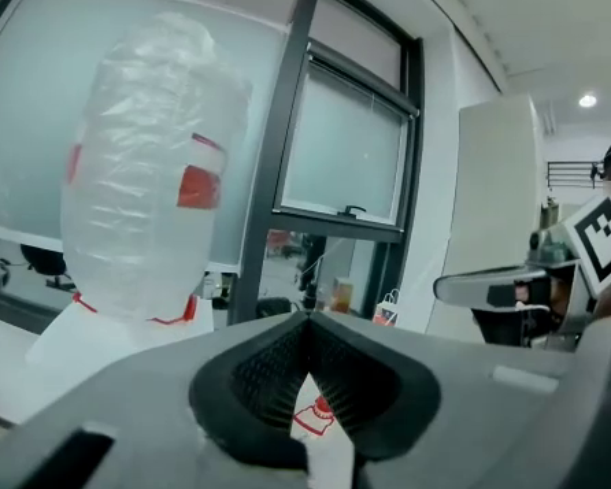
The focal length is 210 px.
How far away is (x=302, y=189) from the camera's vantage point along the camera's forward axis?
0.95 m

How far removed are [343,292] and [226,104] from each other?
4.547ft

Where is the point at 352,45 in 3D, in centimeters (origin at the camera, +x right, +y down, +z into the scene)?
(29.6, -121.2, 90.7)

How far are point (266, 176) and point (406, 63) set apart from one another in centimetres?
147.3

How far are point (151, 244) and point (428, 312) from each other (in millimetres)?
1295

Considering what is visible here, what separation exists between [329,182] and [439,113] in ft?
2.95

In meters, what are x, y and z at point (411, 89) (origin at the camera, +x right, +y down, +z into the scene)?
(0.784, -1.103, 1.144)

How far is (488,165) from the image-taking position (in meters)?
0.79

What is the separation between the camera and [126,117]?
6.49 inches

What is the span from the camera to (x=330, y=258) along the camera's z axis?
1348mm

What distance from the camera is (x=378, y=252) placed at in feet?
4.62

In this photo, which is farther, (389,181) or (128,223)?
(389,181)

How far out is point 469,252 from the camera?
0.90 m

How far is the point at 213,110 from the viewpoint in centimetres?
23.5

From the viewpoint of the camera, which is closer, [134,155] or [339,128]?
[134,155]

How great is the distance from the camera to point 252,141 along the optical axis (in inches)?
31.03

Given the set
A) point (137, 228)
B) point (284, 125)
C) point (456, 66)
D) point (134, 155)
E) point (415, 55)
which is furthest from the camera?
point (415, 55)
